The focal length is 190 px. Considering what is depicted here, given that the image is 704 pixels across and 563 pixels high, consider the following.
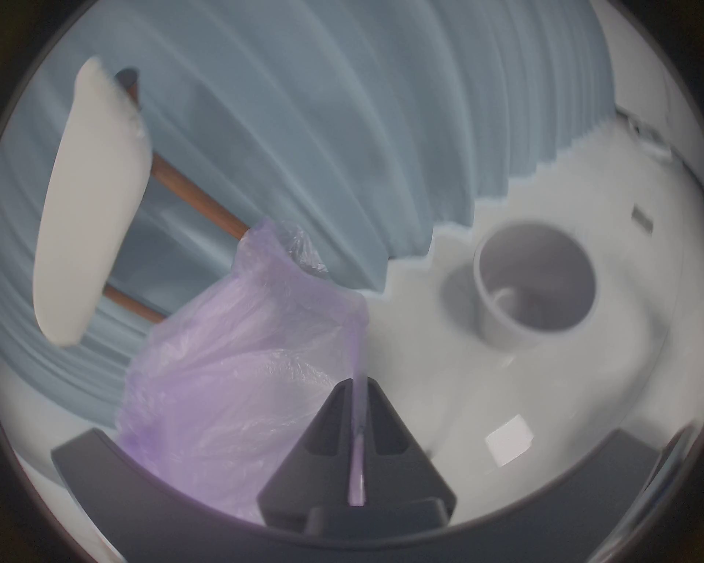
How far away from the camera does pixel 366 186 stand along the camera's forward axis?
16.29 inches

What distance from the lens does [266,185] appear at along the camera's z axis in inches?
12.35

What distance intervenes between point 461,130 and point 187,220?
58.2cm

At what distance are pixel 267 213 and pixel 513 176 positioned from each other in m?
0.886

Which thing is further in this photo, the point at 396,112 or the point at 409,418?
the point at 409,418

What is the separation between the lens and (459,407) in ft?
1.197

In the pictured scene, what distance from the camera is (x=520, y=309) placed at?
39.3 centimetres

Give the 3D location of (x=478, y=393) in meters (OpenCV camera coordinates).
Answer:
(0.300, 0.263, 0.360)

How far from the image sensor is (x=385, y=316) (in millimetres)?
583

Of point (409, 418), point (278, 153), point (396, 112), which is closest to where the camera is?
point (278, 153)

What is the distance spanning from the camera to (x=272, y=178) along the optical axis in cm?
29.3

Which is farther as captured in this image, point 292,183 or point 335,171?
point 335,171

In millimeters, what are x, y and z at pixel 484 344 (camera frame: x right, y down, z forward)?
(335, 156, 408)

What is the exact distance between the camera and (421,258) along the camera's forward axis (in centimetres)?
62.3

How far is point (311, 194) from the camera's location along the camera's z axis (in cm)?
32.6

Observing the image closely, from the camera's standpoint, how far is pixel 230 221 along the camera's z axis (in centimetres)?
24.6

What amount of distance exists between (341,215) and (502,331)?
1.281 feet

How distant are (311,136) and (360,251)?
283 mm

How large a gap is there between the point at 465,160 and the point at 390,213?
23.3 cm

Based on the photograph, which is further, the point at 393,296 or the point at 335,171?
the point at 393,296

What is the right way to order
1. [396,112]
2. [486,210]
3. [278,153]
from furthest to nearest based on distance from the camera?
[486,210], [396,112], [278,153]

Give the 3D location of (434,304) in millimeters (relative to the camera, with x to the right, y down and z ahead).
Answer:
(240, 63, 527)

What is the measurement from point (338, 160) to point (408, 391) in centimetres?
58.0
